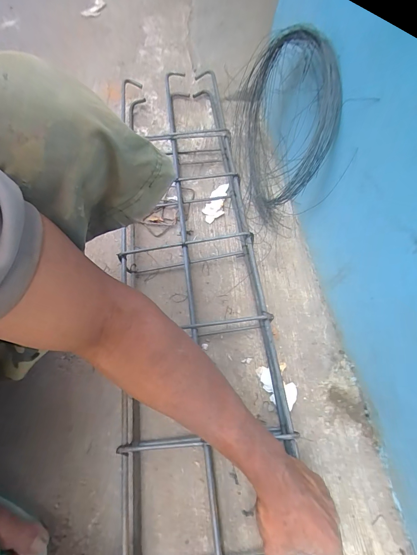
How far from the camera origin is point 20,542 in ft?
1.165

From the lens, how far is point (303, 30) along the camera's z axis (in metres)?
0.457

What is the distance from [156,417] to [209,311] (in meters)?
0.196

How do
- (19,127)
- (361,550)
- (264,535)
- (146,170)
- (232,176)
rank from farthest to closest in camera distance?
(232,176), (361,550), (264,535), (146,170), (19,127)

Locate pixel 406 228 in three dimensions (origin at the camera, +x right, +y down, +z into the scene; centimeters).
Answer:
(22.7, -5.6, 32.8)

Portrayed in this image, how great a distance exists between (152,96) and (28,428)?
79.6 centimetres

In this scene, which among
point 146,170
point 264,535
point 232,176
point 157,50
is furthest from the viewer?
point 157,50

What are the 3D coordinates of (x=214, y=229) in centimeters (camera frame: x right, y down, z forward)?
(1.2, -10.2, 60.7)

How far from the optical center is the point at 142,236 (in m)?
0.594

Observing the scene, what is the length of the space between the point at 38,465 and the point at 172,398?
313mm

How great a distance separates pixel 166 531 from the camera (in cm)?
39.1

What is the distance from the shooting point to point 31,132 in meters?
0.176

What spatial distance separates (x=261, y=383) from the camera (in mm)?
466

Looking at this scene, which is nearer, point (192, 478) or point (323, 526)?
point (323, 526)

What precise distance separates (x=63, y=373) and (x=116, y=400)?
0.100 meters

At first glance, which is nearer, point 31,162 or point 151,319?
point 31,162

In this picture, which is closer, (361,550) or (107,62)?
(361,550)

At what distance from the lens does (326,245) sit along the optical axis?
1.744ft

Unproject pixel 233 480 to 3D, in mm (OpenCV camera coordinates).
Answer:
(37, 295, 415)

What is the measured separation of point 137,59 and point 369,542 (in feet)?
3.719

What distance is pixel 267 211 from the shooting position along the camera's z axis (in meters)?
0.602

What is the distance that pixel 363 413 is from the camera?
1.436ft

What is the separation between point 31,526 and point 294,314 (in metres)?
0.486
